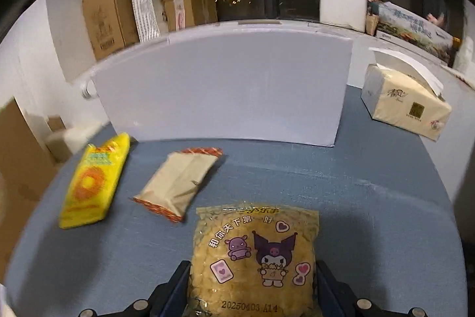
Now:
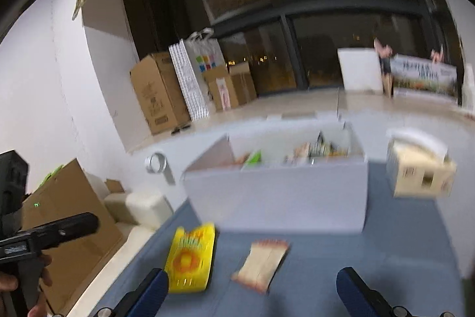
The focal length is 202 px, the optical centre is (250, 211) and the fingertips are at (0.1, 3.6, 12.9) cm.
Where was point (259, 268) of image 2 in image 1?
[172, 183]
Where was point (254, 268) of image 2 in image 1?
[164, 183]
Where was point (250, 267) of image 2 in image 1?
[160, 182]
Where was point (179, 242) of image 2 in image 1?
[85, 162]
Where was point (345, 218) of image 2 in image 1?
[313, 126]
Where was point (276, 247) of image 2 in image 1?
[201, 155]
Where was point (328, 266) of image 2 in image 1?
[281, 184]
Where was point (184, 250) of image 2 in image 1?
[89, 170]
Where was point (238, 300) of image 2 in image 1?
[140, 233]
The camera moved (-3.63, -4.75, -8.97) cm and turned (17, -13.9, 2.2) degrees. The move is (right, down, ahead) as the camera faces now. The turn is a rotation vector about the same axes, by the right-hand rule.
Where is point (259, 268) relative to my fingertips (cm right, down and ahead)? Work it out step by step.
Same point in image 1: (172, 183)
Lens distortion: too large to triangulate
Estimated depth ≈ 25.6 cm
Right of the camera ≈ 1.2 cm
Down from the camera ≈ 7.5 cm
Offset = (right, down, depth) − fingertips = (1.2, 7.5, 25.6) − (0.1, 3.6, 12.9) = (1.1, 3.9, 12.7) cm
If I closed now, would that point be between the fingertips? no
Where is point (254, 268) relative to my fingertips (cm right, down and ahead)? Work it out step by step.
Same point in image 1: (164, 183)
Lens distortion: too large to triangulate
Estimated depth ≈ 25.8 cm
Right of the camera ≈ 0.4 cm
Down from the camera ≈ 7.5 cm
Offset = (right, down, depth) − fingertips = (0.4, 7.5, 25.8) − (0.1, 3.6, 12.9) = (0.3, 3.9, 12.9) cm
If I closed now, would that point be between the fingertips? no
